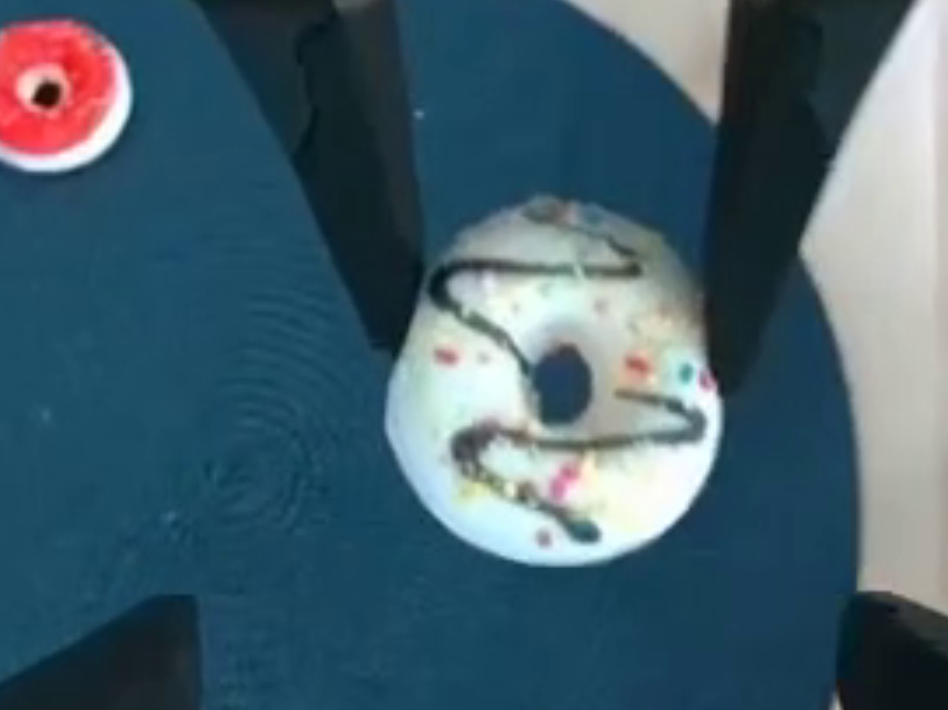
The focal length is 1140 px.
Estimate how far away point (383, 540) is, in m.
0.35
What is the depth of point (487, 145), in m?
0.37
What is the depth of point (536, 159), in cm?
36.6
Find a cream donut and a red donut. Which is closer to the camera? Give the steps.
Cream donut: pixel (557, 278), depth ≈ 15.5 cm
Red donut: pixel (50, 89), depth ≈ 36.6 cm
Compare the depths: 15.5 < 36.6
Answer: cream donut
